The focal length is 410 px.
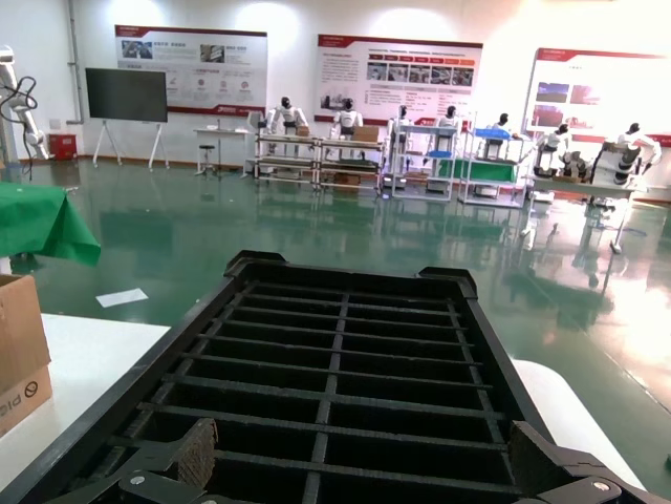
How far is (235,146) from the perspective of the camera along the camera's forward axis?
244.83 inches

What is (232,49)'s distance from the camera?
591.5 cm

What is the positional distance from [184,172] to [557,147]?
5.316 metres

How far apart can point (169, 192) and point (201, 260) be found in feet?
8.408

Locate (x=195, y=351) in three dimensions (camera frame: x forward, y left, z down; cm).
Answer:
(40.6, 14.1, 9.6)

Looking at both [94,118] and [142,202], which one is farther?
[94,118]

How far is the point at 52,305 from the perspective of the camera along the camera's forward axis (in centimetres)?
229.6

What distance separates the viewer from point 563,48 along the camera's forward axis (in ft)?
17.984

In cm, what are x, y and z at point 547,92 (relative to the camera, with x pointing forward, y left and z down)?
(559.0, -288.6, -222.0)

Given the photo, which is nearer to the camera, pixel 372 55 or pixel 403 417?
pixel 403 417

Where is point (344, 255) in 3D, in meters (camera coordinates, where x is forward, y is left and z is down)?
(3.421, -0.056, 0.008)

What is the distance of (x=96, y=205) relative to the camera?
14.495 feet

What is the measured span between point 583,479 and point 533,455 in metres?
0.025

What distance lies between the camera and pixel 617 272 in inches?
139.83

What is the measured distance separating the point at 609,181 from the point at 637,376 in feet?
8.973

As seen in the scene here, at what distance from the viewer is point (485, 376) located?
398mm

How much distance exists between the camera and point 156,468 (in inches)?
4.45

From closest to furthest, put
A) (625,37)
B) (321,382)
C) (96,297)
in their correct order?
(321,382) < (96,297) < (625,37)

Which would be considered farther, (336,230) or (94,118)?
(94,118)

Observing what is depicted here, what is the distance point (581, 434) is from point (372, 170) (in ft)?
17.501

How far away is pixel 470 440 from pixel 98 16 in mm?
7722

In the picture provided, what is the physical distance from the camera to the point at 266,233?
3.871 meters

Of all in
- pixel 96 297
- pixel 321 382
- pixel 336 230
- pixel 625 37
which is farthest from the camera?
pixel 625 37
